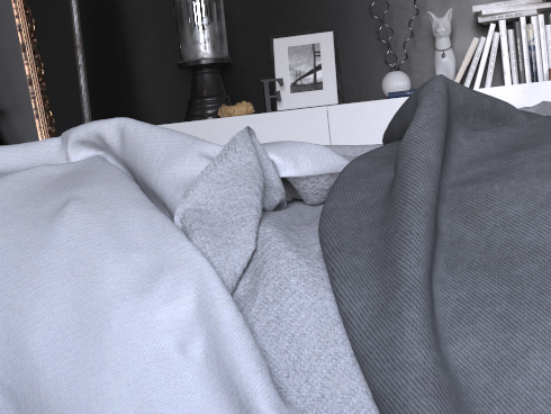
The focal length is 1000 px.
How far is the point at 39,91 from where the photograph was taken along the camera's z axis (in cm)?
457

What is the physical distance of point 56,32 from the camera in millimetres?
5176

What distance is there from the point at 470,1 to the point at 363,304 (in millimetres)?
4015

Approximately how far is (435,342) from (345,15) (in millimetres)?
4096

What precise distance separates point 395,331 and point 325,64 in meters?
4.01

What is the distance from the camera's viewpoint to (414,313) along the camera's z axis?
1010mm

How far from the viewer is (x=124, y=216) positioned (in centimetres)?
131

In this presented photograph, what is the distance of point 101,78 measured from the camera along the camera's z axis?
5217 millimetres

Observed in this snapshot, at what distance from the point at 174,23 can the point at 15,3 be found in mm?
784

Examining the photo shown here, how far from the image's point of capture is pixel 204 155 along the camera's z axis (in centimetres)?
141

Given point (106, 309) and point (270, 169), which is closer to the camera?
point (106, 309)

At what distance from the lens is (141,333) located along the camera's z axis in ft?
3.72

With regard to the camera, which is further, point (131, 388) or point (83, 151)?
point (83, 151)

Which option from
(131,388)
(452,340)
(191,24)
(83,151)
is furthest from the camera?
(191,24)

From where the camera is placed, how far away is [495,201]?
1.16 meters

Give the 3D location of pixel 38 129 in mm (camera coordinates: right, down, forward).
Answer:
(-1085, -353, 4543)

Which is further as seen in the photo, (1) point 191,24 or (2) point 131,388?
(1) point 191,24

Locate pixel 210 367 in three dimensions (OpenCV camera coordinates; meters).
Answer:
(-0.07, 0.17, 1.09)

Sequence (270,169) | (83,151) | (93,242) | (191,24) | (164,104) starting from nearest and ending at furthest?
(93,242)
(270,169)
(83,151)
(191,24)
(164,104)

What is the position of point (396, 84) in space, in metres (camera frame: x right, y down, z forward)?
(0.55, -0.56, 4.55)

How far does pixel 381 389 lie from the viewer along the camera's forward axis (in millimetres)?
981

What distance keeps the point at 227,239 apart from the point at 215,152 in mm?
222

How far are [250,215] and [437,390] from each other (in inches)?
15.9
